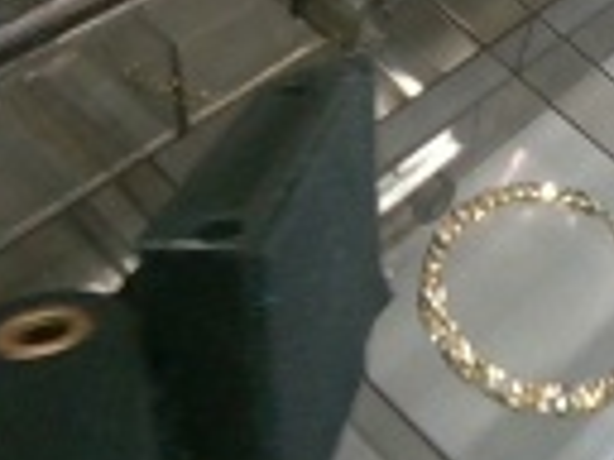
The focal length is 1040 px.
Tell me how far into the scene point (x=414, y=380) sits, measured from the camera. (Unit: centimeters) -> 20.7 cm.
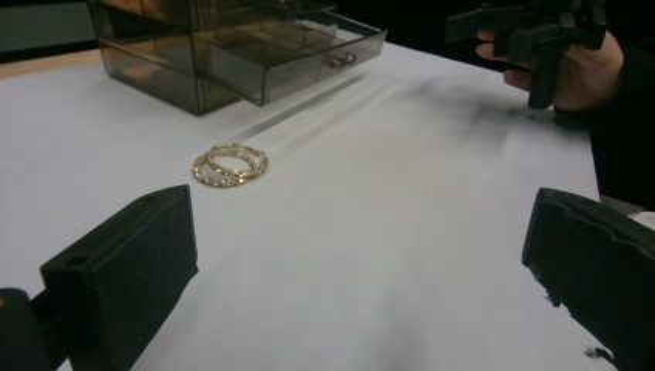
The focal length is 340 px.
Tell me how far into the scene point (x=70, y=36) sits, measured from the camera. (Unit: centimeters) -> 141.0 cm.
